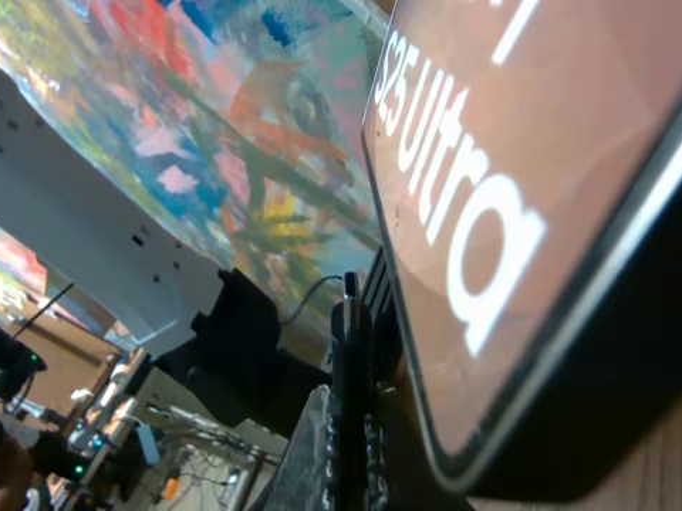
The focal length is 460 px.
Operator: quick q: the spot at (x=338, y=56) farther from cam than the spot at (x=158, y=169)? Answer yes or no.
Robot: No.
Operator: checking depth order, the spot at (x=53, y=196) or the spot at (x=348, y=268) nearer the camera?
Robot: spot at (x=53, y=196)
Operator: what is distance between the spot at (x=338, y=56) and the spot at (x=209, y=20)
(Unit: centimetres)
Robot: 25.2
